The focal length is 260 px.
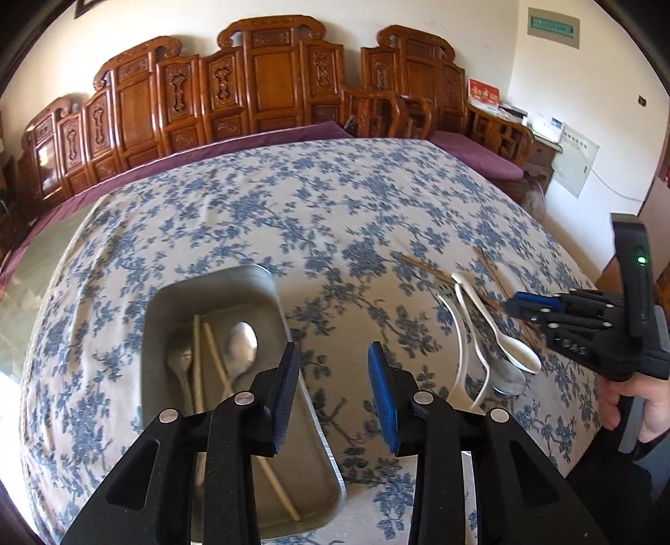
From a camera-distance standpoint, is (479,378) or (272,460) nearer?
(272,460)

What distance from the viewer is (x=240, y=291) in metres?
0.235

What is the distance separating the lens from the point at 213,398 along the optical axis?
0.618ft

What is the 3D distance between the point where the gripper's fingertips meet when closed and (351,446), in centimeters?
10.0

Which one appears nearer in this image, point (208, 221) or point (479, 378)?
point (479, 378)

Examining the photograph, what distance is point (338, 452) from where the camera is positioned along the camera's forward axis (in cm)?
16.8

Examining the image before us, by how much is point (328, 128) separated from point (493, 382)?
3.884ft

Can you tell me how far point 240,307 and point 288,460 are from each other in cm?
15.3

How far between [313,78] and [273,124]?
31.1cm

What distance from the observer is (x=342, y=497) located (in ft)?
0.460

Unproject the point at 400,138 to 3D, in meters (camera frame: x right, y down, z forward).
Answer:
(0.221, -0.488, 0.740)

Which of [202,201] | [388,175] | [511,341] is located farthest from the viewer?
[388,175]

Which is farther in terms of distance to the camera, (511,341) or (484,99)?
(484,99)

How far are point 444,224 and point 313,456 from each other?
0.358 meters

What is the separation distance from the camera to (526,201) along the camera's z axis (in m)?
1.307

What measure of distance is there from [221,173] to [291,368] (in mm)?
509

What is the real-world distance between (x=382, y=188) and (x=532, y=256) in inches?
11.49

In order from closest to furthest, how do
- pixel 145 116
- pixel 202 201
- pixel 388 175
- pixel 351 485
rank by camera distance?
pixel 351 485, pixel 202 201, pixel 388 175, pixel 145 116

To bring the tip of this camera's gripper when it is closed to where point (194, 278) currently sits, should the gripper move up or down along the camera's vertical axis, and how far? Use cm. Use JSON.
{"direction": "up", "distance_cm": 4.1}

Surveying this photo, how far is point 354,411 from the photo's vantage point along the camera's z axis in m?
0.191

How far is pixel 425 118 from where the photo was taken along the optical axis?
0.722 metres

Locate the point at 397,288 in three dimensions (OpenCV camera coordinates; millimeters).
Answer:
(69, 4, 279)

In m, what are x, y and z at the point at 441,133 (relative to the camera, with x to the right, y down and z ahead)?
(0.586, -0.835, 1.150)

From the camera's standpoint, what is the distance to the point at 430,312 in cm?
26.0

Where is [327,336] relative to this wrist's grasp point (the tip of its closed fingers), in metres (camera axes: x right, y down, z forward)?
(-0.006, 0.014, 0.107)

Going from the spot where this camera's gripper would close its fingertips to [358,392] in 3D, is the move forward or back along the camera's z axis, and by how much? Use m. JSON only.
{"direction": "forward", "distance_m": 0.072}

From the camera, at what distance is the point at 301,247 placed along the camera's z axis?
318mm
